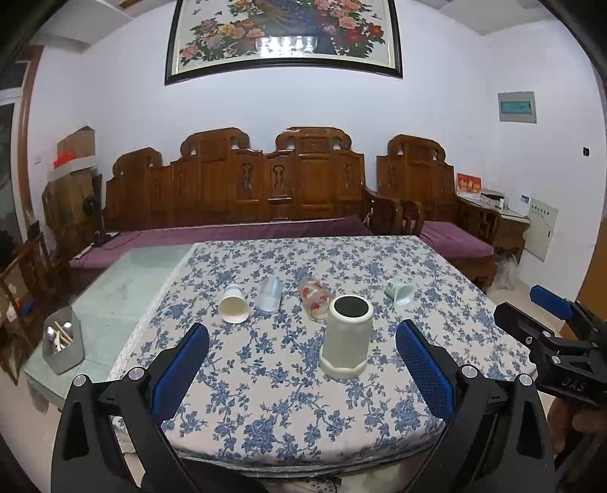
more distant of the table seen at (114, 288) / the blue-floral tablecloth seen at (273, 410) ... table
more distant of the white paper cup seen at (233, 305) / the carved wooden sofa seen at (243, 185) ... carved wooden sofa
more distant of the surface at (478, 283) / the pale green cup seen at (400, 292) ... surface at (478, 283)
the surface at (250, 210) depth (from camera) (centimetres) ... 154.8
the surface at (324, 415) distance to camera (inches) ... 11.9
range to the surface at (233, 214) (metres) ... 1.548
